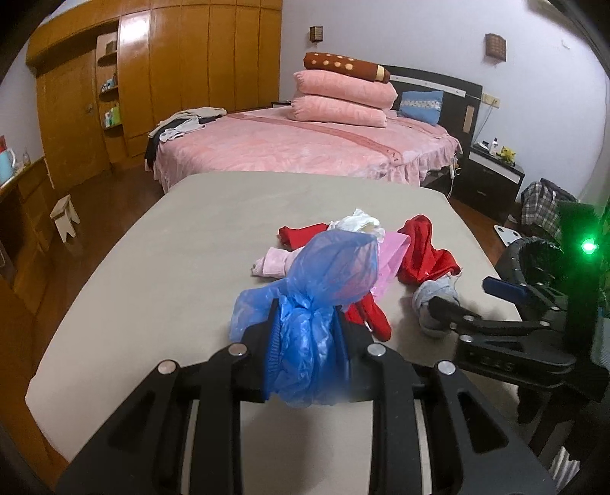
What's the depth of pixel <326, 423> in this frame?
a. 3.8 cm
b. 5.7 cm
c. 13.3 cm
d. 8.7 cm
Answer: c.
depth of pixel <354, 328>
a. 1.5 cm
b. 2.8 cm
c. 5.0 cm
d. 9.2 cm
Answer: d.
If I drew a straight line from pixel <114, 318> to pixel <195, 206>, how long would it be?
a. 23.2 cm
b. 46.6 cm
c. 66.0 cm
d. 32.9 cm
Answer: a.
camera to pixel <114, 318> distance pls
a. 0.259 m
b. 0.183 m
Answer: b.
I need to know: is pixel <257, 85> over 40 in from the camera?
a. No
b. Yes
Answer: b.
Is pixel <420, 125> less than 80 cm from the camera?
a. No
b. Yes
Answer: a.
